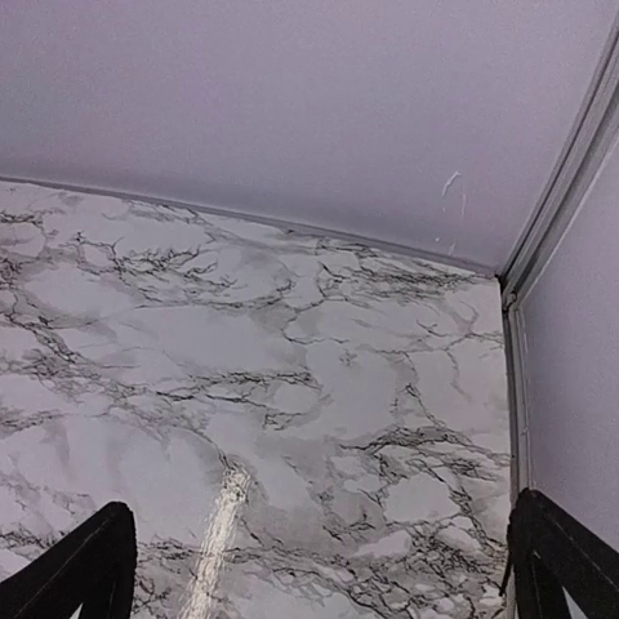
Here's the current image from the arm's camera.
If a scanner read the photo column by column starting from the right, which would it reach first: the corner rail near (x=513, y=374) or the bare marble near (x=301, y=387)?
the corner rail
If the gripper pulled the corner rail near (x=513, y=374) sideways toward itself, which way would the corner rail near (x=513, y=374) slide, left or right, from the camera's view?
left
